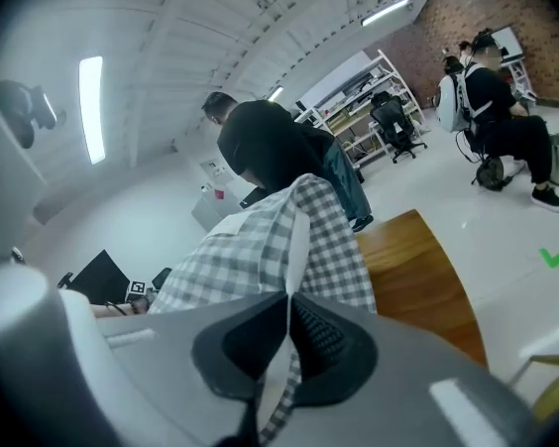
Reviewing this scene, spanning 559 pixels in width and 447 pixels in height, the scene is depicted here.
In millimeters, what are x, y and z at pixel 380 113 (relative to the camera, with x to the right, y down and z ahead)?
(1437, -1611, 1615)

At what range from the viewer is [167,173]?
7.256 ft

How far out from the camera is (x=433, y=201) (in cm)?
95.2

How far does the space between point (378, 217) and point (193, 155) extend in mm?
3231

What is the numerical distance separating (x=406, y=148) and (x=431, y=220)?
1796mm

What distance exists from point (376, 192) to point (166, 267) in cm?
302.9

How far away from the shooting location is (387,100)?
4.918ft

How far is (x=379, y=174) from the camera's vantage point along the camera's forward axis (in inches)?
83.55

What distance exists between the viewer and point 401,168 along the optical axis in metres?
1.725

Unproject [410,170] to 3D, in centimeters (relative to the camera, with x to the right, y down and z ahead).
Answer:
(173.4, -69.2, 152.3)

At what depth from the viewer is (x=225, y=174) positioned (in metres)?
2.855

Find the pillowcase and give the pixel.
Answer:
[266, 249]

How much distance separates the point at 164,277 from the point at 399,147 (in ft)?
13.383

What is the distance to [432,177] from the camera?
1.126m

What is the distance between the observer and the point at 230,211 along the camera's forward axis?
2.118 metres
